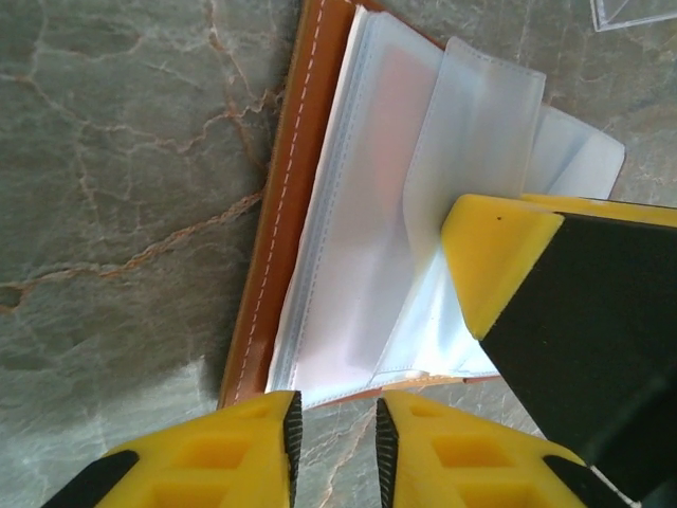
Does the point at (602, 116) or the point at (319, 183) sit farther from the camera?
the point at (602, 116)
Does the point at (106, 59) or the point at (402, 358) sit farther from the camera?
the point at (402, 358)
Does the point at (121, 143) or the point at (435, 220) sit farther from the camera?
the point at (435, 220)
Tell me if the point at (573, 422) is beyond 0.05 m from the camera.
yes
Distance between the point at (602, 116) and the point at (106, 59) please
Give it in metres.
0.174 m
